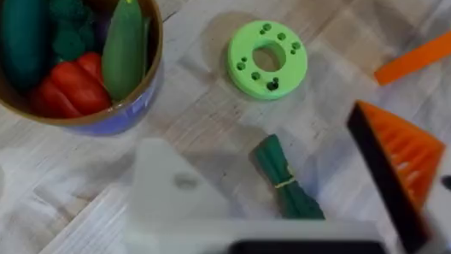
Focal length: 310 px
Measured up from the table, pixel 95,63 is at 0.06 metres.
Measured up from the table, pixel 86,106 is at 0.06 metres.
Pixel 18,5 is 0.10 metres above the table.
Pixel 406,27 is 0.00 metres above the table.
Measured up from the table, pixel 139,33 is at 0.10 metres.
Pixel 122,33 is 0.10 metres above the table.
